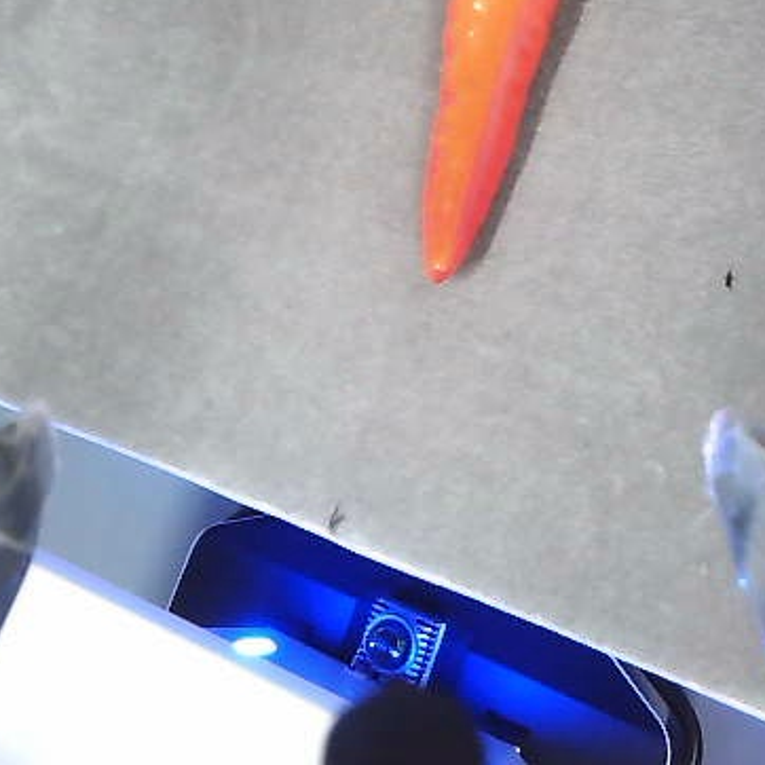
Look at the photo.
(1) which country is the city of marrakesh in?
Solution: marrakesh is in morocco.
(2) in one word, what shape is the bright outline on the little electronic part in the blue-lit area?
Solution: circle
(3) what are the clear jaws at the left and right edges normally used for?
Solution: gripping and picking things up
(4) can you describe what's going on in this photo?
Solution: a shiny orange, tapered object that looks like a carrot lies on a plain grey surface, pointing down from the top of the frame. below it there's a dark recess lit up in blue with a small electronic part inside, next to a bright white area. bits of the gripper show at the left and right edges.
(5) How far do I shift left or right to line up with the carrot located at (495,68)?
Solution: 3.9 centimeters to the right.
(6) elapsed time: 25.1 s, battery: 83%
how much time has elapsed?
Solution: 25.1 seconds have elapsed.
